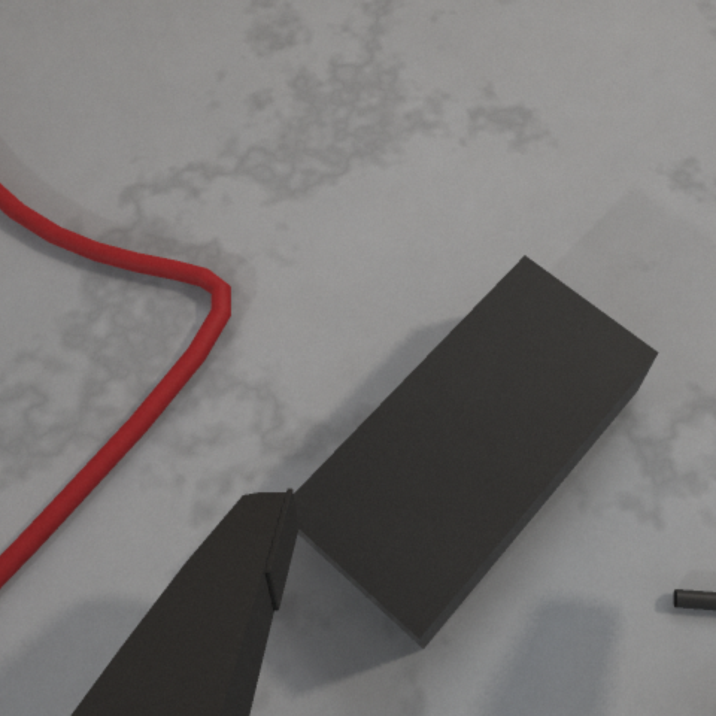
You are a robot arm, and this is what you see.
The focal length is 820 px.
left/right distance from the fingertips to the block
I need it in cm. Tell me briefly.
Best guess: 1.2 centimeters left.

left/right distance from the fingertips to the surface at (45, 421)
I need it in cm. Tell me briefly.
Best guess: 9.8 centimeters left.

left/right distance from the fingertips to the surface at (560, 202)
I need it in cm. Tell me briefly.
Best guess: 0.9 centimeters right.

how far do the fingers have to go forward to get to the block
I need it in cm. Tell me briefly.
Around 1.5 centimeters to go.

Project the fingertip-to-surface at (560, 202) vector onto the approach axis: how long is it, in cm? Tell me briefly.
Approximately 8.1 centimeters.

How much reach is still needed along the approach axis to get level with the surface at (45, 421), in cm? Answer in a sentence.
That'd be 3.5 centimeters.

